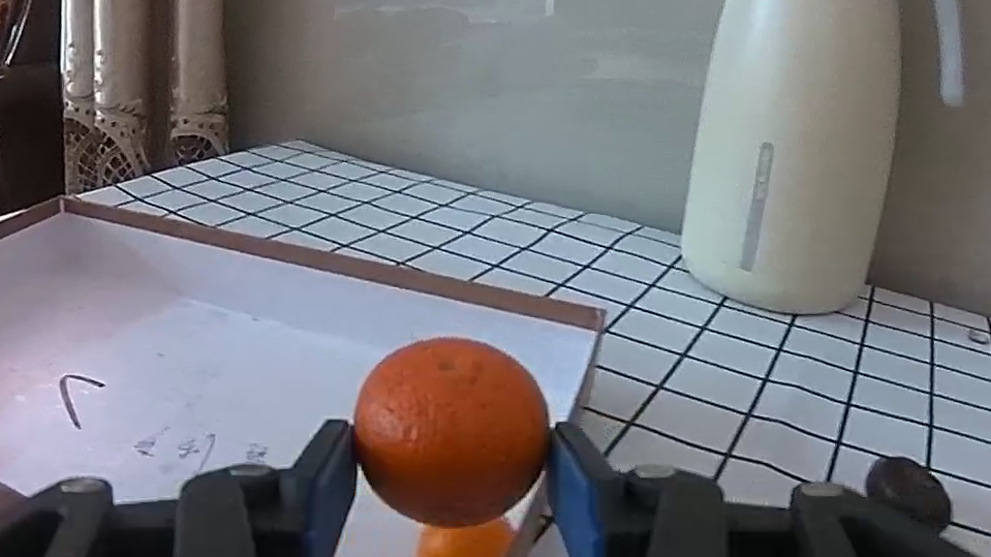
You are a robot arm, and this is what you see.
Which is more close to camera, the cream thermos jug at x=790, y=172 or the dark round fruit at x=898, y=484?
The dark round fruit, by the look of it.
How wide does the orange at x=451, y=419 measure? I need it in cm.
3.5 cm, roughly.
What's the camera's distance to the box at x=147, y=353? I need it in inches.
I'd say 14.0 in.
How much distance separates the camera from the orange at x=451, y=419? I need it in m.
It's roughly 0.134 m from the lens.
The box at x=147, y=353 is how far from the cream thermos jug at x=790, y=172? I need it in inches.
About 14.4 in apart.
